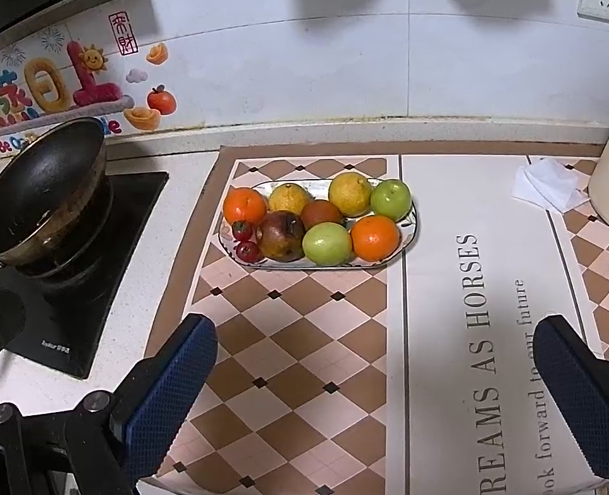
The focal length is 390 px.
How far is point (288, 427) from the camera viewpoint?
1.331 feet

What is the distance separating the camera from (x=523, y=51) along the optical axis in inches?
18.93

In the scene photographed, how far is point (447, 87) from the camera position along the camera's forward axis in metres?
0.564

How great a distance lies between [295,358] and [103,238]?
409 mm

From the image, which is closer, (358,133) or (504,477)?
(504,477)

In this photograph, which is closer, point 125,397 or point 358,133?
point 125,397

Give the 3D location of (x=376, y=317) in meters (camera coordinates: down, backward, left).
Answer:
(0.086, -0.469, -0.086)

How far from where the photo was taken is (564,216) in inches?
19.49

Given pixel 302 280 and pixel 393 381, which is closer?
pixel 393 381

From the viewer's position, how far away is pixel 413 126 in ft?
2.062

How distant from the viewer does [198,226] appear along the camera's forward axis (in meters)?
0.613

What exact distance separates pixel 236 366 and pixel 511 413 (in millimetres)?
322

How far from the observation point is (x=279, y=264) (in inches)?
20.67

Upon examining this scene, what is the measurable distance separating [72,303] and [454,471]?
585mm

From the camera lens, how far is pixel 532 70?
50.4 cm

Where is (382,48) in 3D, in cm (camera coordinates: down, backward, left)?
(-30.1, -53.1, -11.0)

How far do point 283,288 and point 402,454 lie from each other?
0.843 ft

